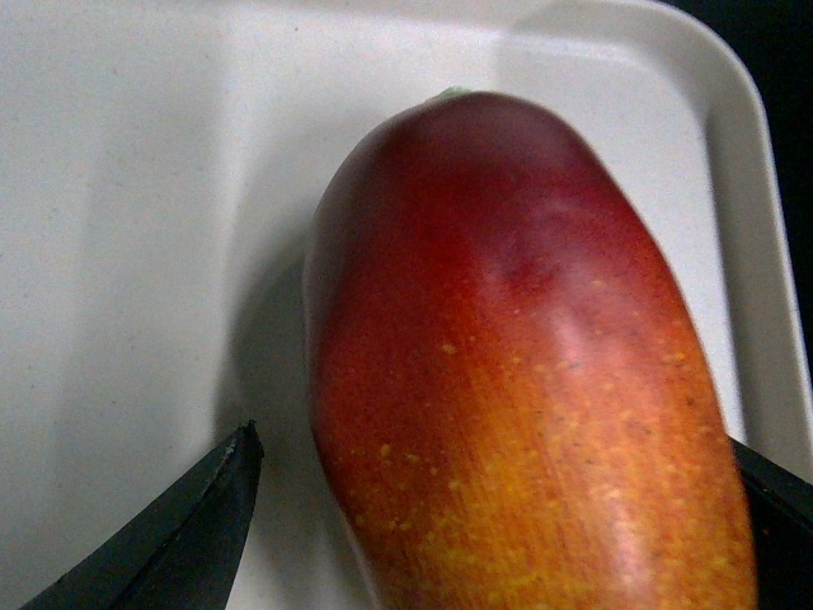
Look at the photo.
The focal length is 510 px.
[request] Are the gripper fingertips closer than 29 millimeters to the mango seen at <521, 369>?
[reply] no
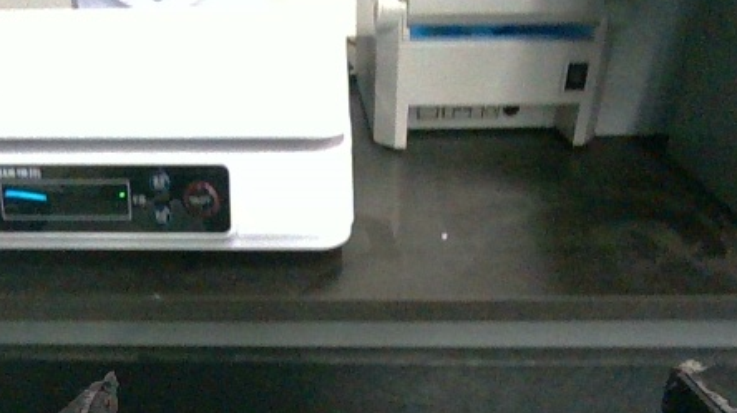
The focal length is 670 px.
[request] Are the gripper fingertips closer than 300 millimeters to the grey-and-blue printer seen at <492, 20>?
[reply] no
